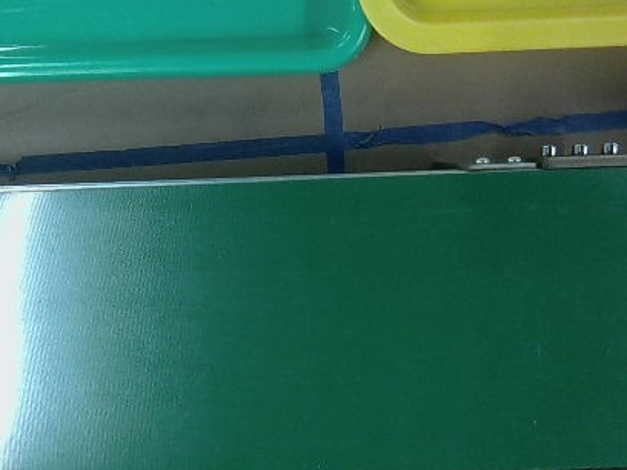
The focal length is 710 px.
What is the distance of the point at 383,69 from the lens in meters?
0.39

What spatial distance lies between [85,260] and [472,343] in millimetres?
190

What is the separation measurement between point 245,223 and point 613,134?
0.21 metres

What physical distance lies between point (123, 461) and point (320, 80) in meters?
0.23

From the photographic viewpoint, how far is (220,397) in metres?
0.35

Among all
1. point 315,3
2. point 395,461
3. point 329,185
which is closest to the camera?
point 329,185

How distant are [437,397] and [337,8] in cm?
20.4

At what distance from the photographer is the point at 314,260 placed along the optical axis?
0.34 m

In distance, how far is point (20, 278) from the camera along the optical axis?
1.100 ft

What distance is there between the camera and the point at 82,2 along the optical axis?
38.2 centimetres

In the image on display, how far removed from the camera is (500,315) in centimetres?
34.4

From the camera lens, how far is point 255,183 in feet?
1.09

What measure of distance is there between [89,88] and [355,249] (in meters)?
0.17

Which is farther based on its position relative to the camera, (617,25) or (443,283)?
(617,25)

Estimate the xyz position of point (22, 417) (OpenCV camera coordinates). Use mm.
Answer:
(-145, 91, 346)

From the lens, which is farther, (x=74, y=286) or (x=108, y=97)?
(x=108, y=97)

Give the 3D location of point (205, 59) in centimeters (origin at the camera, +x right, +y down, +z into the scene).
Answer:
(-5.5, -8.9, 36.6)

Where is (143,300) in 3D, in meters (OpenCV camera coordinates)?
(-0.081, 0.031, 0.339)

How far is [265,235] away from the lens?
0.34 m

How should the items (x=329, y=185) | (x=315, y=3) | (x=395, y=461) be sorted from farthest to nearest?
(x=315, y=3), (x=395, y=461), (x=329, y=185)

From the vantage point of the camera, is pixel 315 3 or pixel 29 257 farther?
pixel 315 3

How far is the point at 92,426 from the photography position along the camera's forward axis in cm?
34.7

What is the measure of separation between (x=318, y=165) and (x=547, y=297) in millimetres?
140
